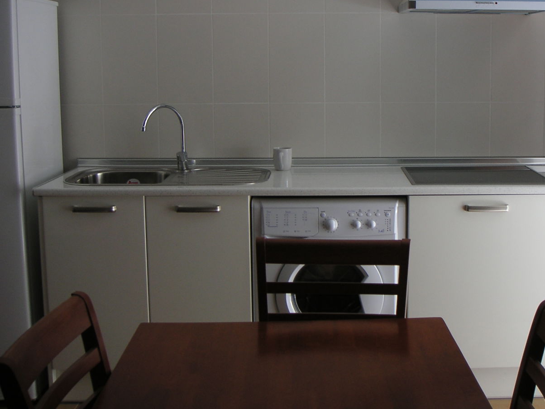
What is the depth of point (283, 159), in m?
3.411
